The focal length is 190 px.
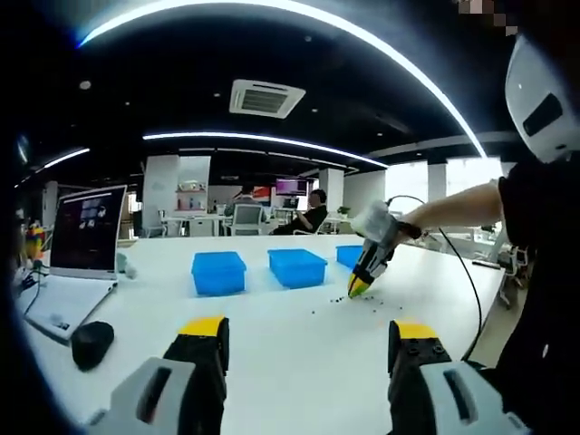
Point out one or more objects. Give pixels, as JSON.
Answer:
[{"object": "laptop", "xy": [83, 237]}]

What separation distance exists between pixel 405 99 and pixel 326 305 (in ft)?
9.277

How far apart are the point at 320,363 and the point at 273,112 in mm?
3064

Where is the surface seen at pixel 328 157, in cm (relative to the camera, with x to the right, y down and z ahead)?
(65.6, -198.2, 461.9)

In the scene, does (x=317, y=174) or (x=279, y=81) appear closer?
(x=279, y=81)

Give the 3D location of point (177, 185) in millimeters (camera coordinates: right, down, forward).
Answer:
(-2694, -1043, 3343)

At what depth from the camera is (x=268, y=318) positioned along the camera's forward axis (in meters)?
0.294

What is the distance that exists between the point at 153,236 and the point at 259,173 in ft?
10.681

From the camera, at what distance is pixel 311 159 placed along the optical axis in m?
4.716

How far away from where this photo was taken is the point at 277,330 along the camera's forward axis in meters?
0.262

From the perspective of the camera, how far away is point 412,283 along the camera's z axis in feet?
1.490

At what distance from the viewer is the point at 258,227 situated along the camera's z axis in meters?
2.879

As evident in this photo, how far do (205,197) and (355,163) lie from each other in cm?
378.9

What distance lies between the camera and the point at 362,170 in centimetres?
488.5

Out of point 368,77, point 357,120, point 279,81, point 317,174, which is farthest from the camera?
point 317,174

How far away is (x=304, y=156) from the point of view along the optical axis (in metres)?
4.607

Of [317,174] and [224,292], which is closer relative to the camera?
[224,292]

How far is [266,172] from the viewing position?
4810 mm
